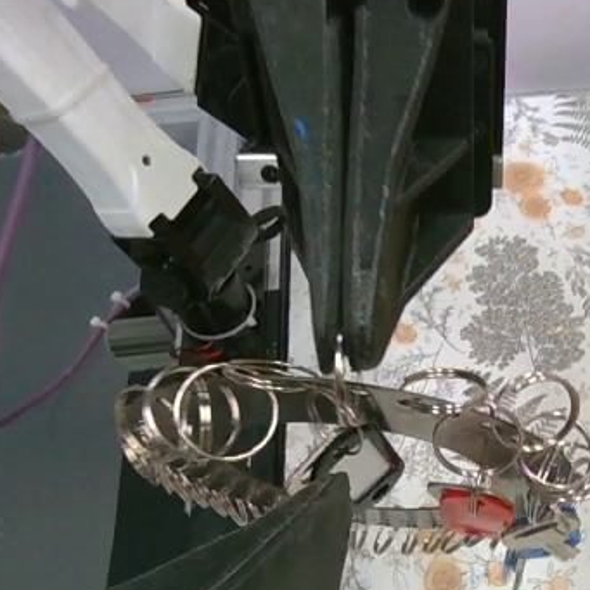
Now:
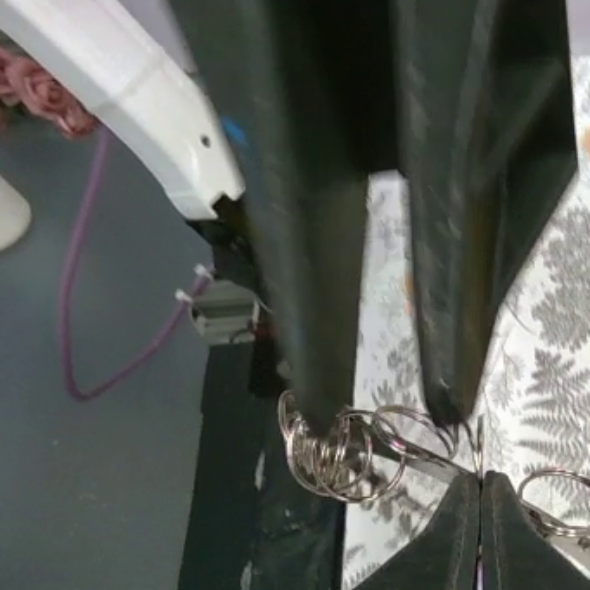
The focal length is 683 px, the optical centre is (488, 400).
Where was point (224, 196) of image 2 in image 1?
[161, 215]
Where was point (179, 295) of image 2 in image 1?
[94, 321]
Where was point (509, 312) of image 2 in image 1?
[437, 333]
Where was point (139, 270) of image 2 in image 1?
[47, 297]
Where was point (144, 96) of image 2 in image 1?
[85, 112]
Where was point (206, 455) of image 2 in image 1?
[129, 484]
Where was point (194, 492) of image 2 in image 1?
[117, 522]
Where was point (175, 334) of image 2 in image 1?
[90, 361]
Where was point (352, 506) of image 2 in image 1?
hidden
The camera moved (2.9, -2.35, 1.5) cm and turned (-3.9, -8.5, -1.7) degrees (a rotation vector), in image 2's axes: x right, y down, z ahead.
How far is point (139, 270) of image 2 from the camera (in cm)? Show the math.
Match in image 1: (47, 297)
Lens distortion: too large to triangulate
Depth ≈ 64.1 cm
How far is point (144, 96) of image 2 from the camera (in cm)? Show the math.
Match in image 1: (85, 112)
Lens distortion: too large to triangulate
Depth ≈ 40.0 cm
